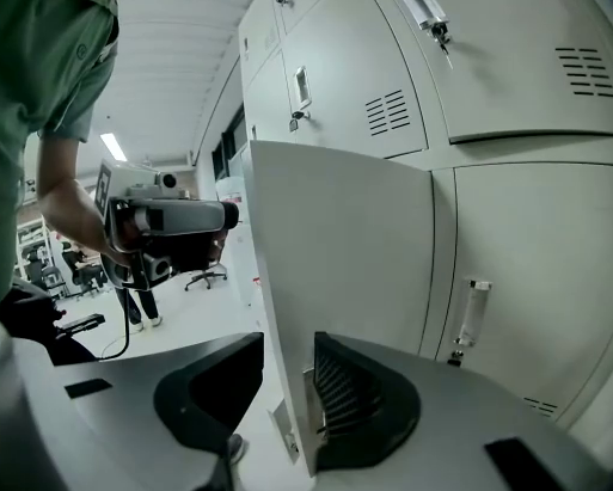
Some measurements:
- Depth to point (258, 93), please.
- The camera is 49.7 centimeters from point (258, 93).
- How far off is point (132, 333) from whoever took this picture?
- Roughly 122.3 centimeters from the viewpoint.
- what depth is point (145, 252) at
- The camera is 16.3 centimeters from point (145, 252).
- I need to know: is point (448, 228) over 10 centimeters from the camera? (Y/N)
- Y
